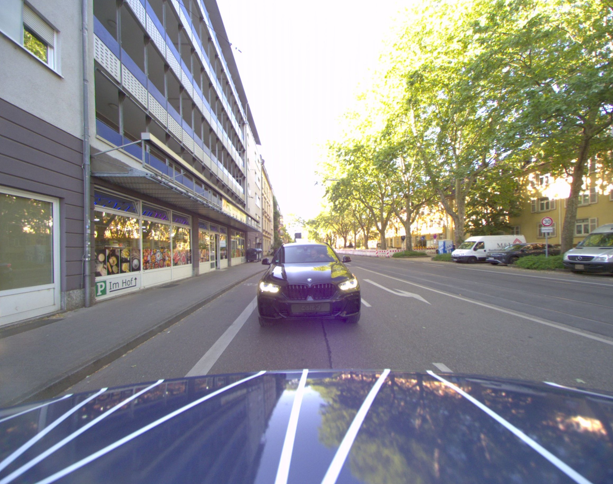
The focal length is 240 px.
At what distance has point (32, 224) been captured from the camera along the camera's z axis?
4752 millimetres

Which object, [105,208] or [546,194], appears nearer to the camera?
[105,208]

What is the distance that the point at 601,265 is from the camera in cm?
1091

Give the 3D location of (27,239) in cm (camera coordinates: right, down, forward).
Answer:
(-535, -5, 463)

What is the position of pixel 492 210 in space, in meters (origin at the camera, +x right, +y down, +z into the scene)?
(23.30, -3.88, 30.32)

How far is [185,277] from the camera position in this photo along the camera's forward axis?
11.1 meters

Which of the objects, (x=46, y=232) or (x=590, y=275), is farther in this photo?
(x=590, y=275)

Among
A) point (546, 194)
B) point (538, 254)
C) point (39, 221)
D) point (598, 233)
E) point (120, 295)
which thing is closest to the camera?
point (39, 221)

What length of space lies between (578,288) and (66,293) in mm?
15385

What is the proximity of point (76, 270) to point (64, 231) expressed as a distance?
0.89m

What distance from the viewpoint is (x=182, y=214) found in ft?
35.0

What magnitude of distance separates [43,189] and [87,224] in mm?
1180

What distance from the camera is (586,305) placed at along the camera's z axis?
611 centimetres

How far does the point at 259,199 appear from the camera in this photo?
33913mm

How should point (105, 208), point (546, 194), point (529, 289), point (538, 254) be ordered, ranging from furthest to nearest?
point (546, 194)
point (538, 254)
point (529, 289)
point (105, 208)

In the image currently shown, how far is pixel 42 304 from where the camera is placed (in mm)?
4789

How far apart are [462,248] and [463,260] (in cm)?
188

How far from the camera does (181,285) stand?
9991 mm

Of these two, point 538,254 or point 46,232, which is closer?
point 46,232

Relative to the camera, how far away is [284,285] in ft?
13.8

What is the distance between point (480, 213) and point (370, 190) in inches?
560

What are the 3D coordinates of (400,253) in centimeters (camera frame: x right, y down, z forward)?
(1336, 166, 3434)

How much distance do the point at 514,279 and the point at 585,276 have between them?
15.2 feet
